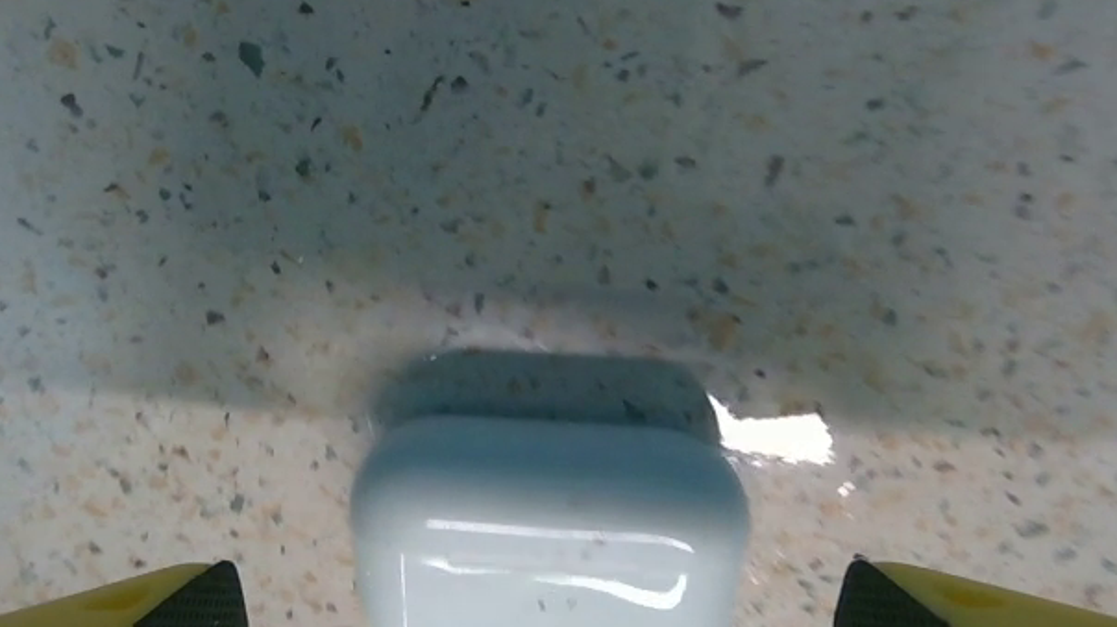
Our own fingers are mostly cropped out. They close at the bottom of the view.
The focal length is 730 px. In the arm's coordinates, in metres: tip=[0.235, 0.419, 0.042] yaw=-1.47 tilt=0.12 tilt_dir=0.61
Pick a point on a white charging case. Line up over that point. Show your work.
White charging case: at (535, 550)
Spot straight below the gripper: (542, 548)
Gap right in the picture ≈ -0.001 m
Gap up in the picture ≈ 0.000 m
Picture right, in the arm's axes = (cos(yaw), sin(yaw)) = (cos(-1.47), sin(-1.47)) = (0.101, -0.995)
Picture up, in the arm's axes = (-sin(yaw), cos(yaw)) = (0.995, 0.101)
Move = gap right × picture right + gap up × picture up = -0.001 × (0.101, -0.995) + 0.000 × (0.995, 0.101) = (0.000, 0.001) m
Goal = tip + move = (0.235, 0.419) + (0.000, 0.001) = (0.235, 0.420) m
Length of the move = √(0.000² + 0.001²) = 0.001 m
Lined up before moving (within 0.02 m)? 0.001 < 0.02, so yes
